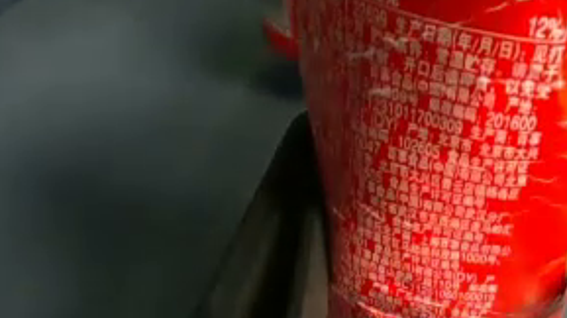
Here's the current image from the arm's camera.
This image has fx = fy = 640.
Point x=155, y=242 closer than point x=346, y=203?
No
Depth of point x=222, y=189 from the viewer (centimetres)? A rough figure will do.
24 cm
Need depth of point x=59, y=189 from the camera. Give it in centimetres. A rough figure will do.
25 cm
What's the depth of point x=281, y=183 in this frame (centimetres)? A rough figure will do.
10 cm
